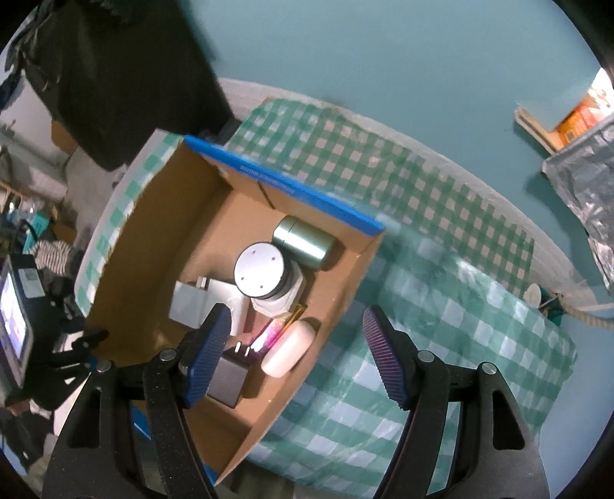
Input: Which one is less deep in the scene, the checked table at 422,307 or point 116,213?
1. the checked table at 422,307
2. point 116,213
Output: 1. the checked table at 422,307
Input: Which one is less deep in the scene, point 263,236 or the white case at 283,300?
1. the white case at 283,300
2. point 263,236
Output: 1. the white case at 283,300
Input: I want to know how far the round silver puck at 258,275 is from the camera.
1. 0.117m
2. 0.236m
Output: 2. 0.236m
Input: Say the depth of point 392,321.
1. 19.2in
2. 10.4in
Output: 2. 10.4in
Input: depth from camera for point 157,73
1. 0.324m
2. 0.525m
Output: 2. 0.525m
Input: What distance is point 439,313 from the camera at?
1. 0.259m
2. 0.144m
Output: 1. 0.259m
